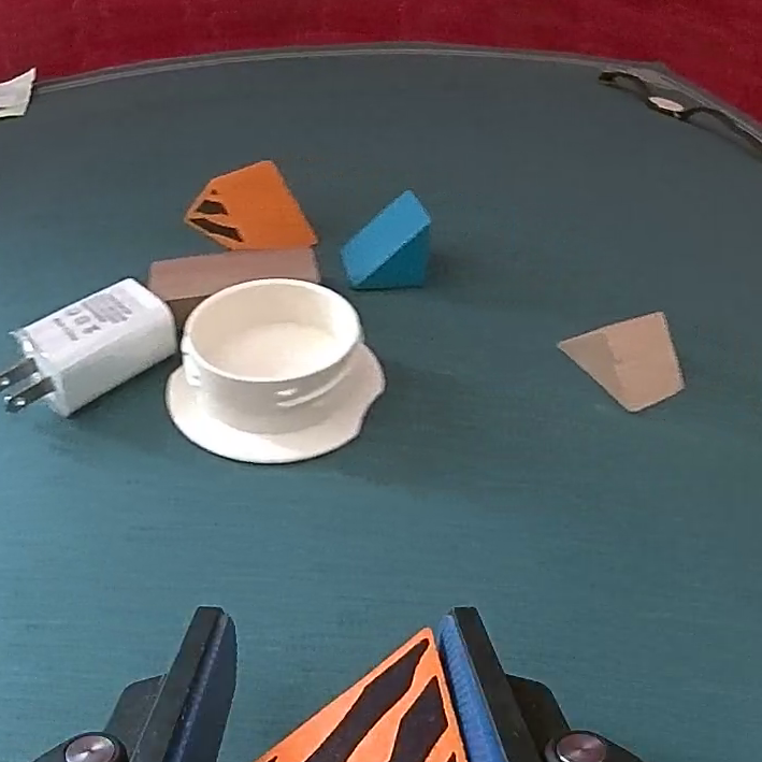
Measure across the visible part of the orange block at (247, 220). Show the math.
Physical span ≈ 3.6 cm
Endpoints: (214, 239), (292, 196)
Span in the image = √((292 - 214)² + (239 - 196)²) = 89 px
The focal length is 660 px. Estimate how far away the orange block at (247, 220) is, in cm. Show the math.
Depth = focal length × physical span / span in the image = 660 × 3.6 / 89 = 26.7 cm
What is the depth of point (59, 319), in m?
0.19
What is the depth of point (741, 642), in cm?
14.1
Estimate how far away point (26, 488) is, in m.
0.17
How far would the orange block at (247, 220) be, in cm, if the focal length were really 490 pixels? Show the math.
Depth = focal length × physical span / span in the image = 490 × 3.6 / 89 = 19.8 cm
